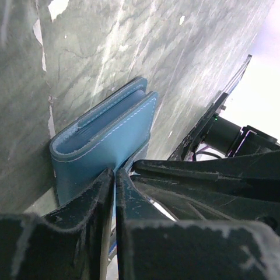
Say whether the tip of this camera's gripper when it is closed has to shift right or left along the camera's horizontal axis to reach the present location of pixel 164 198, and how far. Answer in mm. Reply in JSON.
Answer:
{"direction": "right", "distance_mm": 31}

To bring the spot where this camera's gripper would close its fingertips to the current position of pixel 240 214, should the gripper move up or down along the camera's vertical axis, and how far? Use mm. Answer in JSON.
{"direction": "down", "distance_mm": 20}

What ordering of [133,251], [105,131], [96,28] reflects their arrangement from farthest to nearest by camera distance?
[105,131]
[96,28]
[133,251]

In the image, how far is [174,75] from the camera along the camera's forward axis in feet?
0.70

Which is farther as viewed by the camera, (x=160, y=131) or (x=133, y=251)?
(x=160, y=131)

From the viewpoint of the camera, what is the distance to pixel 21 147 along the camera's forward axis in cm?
9.7

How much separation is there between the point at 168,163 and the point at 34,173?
81 millimetres

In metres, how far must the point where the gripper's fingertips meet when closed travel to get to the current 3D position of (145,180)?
0.02

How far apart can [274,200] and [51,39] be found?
138 millimetres

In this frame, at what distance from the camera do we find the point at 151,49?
15.3 centimetres

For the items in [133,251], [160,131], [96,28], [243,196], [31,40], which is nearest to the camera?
[133,251]

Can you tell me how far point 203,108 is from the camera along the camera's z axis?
436 mm

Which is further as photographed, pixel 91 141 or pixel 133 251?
pixel 91 141

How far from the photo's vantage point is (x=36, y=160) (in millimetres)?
109

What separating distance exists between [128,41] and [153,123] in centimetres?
11.3

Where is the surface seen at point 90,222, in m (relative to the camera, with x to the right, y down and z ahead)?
(-0.014, 0.023, 0.070)

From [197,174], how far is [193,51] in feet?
0.41

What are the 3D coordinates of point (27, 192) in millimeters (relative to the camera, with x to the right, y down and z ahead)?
(-53, 25, 115)

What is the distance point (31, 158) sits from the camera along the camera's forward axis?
10.5 centimetres

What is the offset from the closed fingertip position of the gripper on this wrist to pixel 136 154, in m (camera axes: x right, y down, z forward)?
(0.013, -0.009, 0.017)

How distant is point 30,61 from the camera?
0.265ft

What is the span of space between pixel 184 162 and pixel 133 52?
0.236ft

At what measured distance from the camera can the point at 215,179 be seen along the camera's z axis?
149 millimetres

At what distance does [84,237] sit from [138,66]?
4.53 inches

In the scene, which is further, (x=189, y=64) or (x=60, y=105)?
(x=189, y=64)

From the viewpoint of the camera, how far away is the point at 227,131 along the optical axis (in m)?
0.49

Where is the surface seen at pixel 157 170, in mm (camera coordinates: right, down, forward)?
(11, 19, 159)
